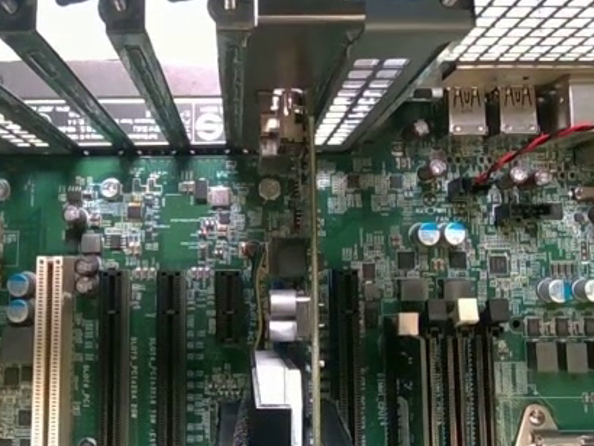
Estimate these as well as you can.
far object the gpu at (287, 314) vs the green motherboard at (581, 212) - The green motherboard.
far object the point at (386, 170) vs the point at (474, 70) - The point at (386, 170).
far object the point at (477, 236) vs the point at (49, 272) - The point at (477, 236).
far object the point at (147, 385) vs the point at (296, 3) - The point at (147, 385).
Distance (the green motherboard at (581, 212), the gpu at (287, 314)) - 13.6cm.
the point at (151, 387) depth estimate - 20.1cm.
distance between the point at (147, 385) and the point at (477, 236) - 13.1cm.
